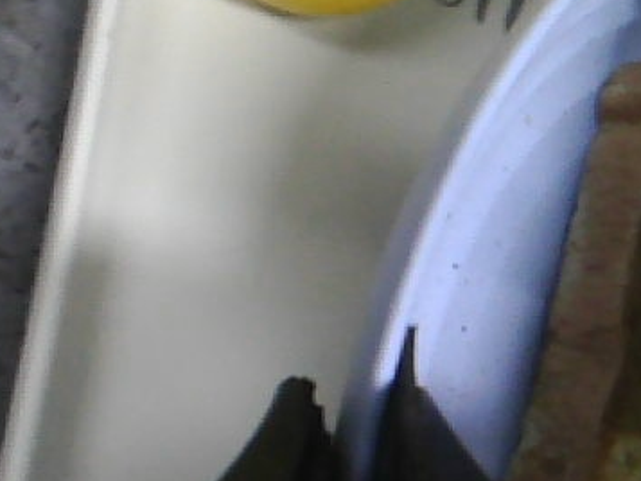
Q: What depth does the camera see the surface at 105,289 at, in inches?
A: 6.5
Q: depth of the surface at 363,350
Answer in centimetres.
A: 11.0
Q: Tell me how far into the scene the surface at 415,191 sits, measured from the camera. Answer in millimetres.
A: 112
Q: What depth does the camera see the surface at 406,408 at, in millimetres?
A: 102
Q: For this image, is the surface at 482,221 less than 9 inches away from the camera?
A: yes
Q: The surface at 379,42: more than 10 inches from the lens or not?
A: no
